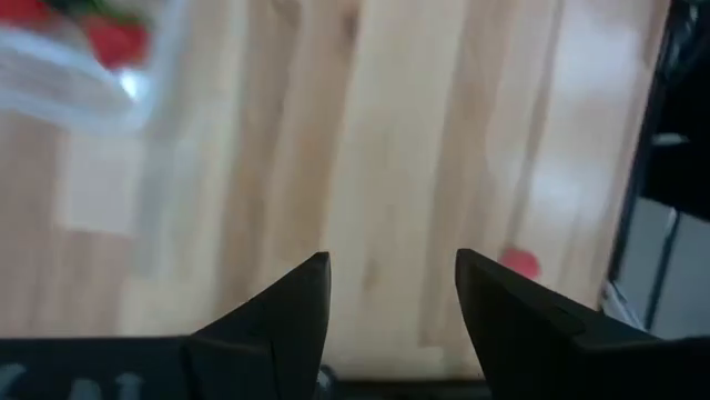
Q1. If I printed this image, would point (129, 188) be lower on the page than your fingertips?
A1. no

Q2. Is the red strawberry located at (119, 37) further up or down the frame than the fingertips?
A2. up

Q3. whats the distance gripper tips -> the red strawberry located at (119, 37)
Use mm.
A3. roughly 225 mm

